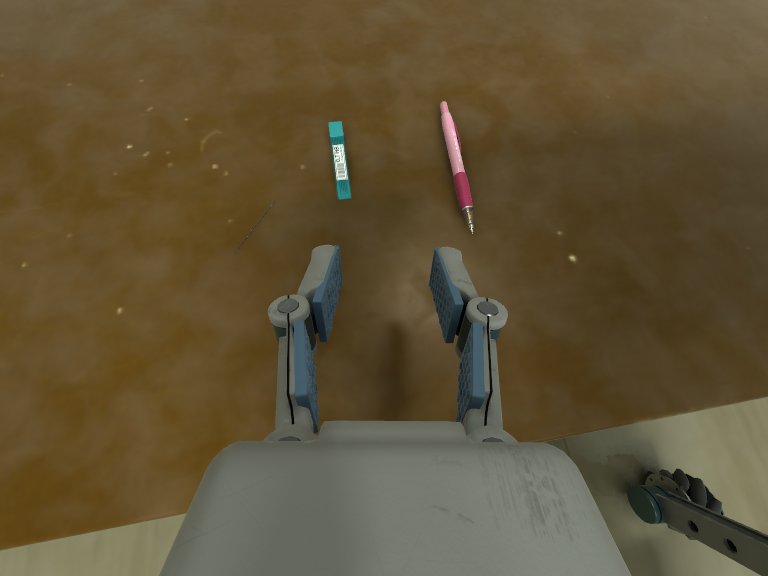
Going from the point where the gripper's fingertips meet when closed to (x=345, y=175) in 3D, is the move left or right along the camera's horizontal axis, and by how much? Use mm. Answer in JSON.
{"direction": "left", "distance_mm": 36}

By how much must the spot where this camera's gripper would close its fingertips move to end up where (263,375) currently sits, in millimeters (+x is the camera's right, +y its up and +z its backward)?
(-92, -69, -67)

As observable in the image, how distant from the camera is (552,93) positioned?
0.958 ft

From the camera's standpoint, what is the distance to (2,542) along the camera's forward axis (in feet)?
0.562

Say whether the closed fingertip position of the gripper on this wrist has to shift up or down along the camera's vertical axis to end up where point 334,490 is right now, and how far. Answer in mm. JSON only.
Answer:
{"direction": "down", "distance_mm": 38}

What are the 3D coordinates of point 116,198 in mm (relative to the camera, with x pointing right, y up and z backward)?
(-236, 79, -240)

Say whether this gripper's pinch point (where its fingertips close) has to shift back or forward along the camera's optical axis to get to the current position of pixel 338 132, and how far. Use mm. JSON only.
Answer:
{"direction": "forward", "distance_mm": 124}

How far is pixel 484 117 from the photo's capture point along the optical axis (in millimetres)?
279

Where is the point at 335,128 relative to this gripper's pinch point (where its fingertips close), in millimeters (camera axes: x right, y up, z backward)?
(-48, 150, -125)

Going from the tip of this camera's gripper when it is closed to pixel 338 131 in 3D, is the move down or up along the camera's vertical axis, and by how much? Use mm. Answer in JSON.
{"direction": "up", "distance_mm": 146}

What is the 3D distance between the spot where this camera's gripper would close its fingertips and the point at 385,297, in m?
0.088

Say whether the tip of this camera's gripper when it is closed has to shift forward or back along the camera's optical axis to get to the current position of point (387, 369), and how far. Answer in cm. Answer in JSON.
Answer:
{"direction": "forward", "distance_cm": 7.2}

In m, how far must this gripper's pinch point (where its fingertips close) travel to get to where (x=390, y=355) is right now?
0.094

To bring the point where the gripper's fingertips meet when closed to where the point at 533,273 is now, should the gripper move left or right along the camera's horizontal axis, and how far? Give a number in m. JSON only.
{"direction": "right", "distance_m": 0.127}

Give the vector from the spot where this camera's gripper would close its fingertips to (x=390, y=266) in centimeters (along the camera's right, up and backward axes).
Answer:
(0.4, 1.4, -9.5)

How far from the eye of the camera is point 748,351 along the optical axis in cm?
22.2

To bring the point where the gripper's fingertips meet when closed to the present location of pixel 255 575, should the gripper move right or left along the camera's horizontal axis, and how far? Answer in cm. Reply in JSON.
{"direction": "left", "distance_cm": 1.9}

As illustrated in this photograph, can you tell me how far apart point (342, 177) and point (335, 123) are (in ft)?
0.203
